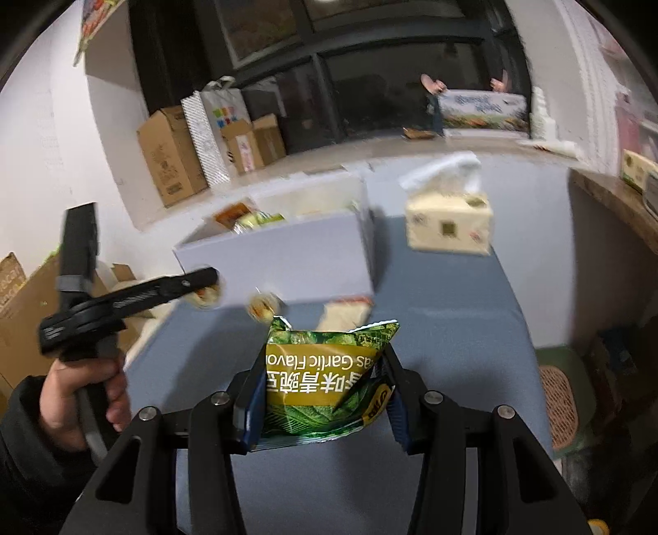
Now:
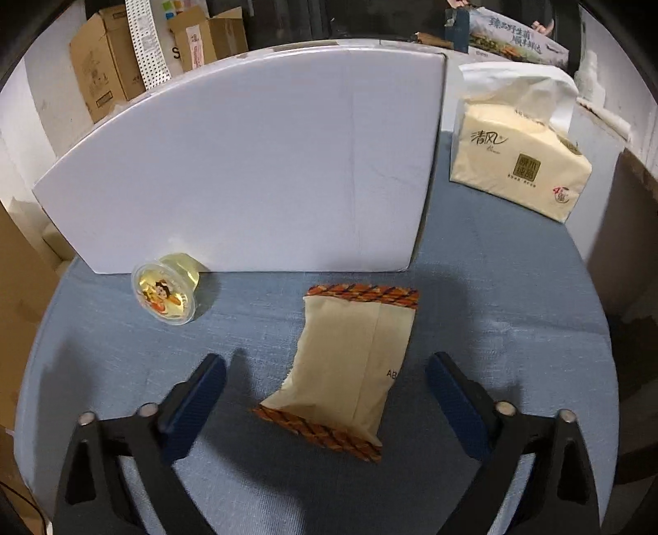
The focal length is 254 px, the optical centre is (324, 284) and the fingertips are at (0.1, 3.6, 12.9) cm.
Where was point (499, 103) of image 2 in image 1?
[429, 191]
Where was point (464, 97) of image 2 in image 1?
[406, 196]
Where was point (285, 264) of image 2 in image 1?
[317, 293]
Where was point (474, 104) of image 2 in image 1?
[414, 197]
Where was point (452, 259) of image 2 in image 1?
[399, 286]
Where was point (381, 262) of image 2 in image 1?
[359, 288]
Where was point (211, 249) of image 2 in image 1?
[282, 286]
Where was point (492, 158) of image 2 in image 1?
[425, 229]
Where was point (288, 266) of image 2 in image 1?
[319, 295]
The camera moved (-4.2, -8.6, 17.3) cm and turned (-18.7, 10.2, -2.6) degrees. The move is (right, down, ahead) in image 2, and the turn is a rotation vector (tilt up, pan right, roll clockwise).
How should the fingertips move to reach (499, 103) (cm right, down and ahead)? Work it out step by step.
Same point in image 1: (429, 191)
Lens distortion: too large to triangulate
Estimated depth ≈ 13.5 cm
Right of the camera ≈ 15.2 cm
Down from the camera ≈ -15.7 cm
From the fingertips = (right, down, depth) - fingertips = (15.2, -15.7, 13.5) - (0.1, 3.6, 12.9) = (15.1, -19.3, 0.6) cm
Would closing now pinch that exact spot? no
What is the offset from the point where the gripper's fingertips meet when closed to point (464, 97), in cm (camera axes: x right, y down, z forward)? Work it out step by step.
Same point in image 1: (406, 196)
Lens distortion: too large to triangulate
Estimated depth ≈ 14.6 cm
Right of the camera ≈ 12.0 cm
Down from the camera ≈ -15.9 cm
From the fingertips = (right, down, depth) - fingertips = (12.0, -15.9, 14.6) - (0.1, 3.6, 12.9) = (11.9, -19.5, 1.7) cm
Would closing now pinch that exact spot? no
